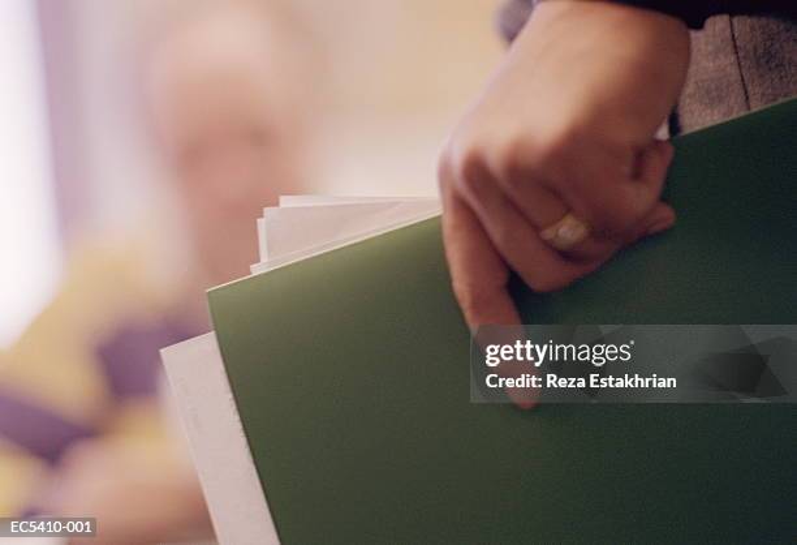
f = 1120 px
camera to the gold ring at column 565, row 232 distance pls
Around 45.2 centimeters.
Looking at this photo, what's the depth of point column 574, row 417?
Around 50.1 centimeters.
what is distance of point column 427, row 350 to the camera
Around 50.4 centimeters.
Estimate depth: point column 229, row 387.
Around 51.8 centimeters.
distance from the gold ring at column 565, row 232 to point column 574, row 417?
Around 9.5 centimeters.
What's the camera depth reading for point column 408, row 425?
Around 50.6 centimeters.
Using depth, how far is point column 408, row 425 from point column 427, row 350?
Around 3.5 centimeters.
